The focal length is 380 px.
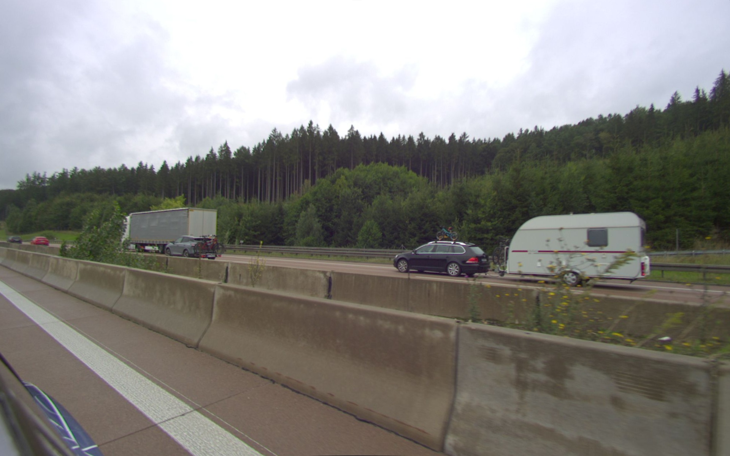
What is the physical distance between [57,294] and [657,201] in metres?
35.3

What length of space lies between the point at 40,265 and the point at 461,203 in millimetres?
36219

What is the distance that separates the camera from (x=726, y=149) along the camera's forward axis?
29894 millimetres

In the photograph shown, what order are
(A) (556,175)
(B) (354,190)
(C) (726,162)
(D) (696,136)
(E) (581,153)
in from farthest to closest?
(B) (354,190) > (E) (581,153) > (A) (556,175) > (D) (696,136) > (C) (726,162)

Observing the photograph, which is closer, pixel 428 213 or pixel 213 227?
pixel 213 227

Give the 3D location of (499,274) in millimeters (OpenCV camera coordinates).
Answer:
(5371, 1770, 14603)

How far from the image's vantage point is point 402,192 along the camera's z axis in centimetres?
6264

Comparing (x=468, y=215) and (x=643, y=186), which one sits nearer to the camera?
(x=643, y=186)

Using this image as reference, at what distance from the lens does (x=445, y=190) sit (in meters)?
55.6

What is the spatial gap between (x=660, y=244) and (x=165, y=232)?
117 ft

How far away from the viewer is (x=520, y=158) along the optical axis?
3618 cm

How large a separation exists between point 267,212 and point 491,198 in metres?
43.5

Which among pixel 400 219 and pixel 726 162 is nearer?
pixel 726 162

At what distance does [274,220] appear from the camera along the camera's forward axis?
228 feet

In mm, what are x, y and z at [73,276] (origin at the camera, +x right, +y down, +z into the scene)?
(-7356, 1248, 9751)

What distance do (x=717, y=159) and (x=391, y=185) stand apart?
39914 millimetres

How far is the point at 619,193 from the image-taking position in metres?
30.8

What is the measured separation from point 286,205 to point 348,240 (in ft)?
92.4

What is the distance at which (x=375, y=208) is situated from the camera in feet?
168

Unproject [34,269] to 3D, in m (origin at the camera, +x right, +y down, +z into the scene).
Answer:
(-11.19, 1.44, 13.08)

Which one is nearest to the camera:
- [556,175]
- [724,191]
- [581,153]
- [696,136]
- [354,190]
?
[724,191]

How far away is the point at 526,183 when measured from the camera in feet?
126

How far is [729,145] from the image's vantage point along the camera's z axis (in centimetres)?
2969
